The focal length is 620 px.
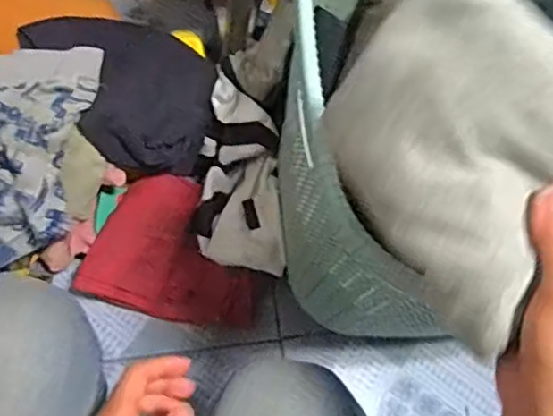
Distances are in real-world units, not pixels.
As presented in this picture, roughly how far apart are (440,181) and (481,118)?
3.9 cm

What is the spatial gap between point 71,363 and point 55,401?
2.6 cm

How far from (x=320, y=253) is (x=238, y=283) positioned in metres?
0.111

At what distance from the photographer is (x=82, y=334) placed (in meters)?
0.451

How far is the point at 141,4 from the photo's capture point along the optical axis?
3.022 ft

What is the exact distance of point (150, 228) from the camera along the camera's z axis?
774 millimetres

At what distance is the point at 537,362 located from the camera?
0.298 m

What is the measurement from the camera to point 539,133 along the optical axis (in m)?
0.307

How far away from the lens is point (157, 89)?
72.1 cm

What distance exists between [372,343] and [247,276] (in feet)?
0.610

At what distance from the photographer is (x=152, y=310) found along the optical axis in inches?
30.13

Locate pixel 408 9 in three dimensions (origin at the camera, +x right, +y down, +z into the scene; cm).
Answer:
(7.7, -11.7, 35.5)

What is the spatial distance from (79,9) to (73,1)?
0.076 ft

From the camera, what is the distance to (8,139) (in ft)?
2.202

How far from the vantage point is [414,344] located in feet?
2.676

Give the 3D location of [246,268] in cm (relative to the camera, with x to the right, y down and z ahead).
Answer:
(-4.0, 7.3, 78.3)

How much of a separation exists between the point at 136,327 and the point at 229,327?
0.382 feet

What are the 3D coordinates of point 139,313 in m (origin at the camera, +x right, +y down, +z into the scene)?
(-0.174, 0.130, 0.788)
